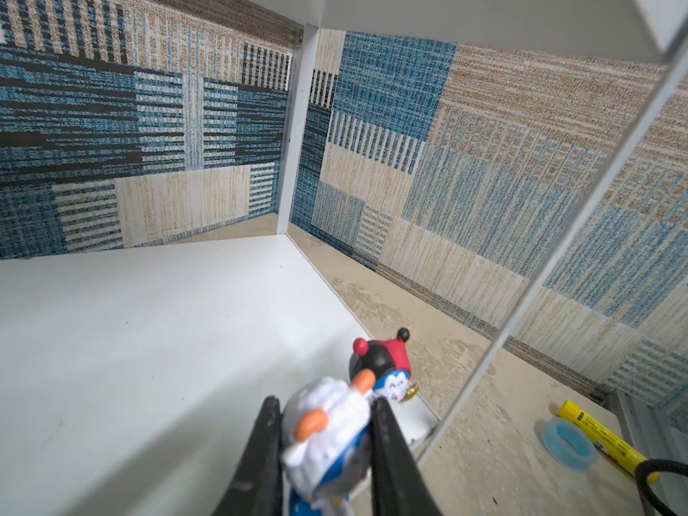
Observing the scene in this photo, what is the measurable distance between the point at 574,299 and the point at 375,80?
49.4 centimetres

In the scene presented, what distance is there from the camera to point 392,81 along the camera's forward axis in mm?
517

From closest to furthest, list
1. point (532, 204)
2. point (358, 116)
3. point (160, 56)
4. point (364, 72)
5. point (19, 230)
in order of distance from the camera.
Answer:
point (19, 230), point (160, 56), point (532, 204), point (364, 72), point (358, 116)

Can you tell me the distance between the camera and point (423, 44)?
47.1 centimetres

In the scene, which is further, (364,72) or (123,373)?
(364,72)

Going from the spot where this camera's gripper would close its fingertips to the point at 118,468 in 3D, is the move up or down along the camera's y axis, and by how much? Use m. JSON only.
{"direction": "down", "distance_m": 0.026}

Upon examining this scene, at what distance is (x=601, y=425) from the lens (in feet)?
1.244

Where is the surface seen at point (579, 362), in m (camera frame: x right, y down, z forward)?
(0.402, 0.165, 0.503)

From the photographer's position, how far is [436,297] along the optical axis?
608 mm

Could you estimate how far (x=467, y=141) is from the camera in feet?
1.584

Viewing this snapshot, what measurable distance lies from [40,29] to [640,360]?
2.912 feet

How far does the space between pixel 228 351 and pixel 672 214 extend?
0.554m

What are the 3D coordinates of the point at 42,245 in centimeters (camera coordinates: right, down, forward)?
(-40.7, -1.6, 38.3)

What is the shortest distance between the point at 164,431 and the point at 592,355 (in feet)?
2.018

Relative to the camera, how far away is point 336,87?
58.0cm

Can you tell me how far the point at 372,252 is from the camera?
0.661m

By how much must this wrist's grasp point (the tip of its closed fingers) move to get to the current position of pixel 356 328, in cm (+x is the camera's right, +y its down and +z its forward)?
(1.0, -0.3, 10.5)

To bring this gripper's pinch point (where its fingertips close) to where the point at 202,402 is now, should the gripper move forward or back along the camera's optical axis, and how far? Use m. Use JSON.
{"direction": "forward", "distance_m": 0.041}

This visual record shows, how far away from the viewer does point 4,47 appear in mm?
287

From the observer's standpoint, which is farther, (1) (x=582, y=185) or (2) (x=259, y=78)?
(2) (x=259, y=78)

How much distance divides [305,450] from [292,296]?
0.470 feet

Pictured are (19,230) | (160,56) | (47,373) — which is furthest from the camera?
(160,56)

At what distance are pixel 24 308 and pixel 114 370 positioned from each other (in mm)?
66

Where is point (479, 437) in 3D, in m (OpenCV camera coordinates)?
(0.160, 0.197, 0.350)

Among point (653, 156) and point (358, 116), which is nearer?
point (653, 156)

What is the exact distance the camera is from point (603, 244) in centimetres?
43.2

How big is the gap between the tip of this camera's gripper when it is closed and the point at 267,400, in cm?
2.4
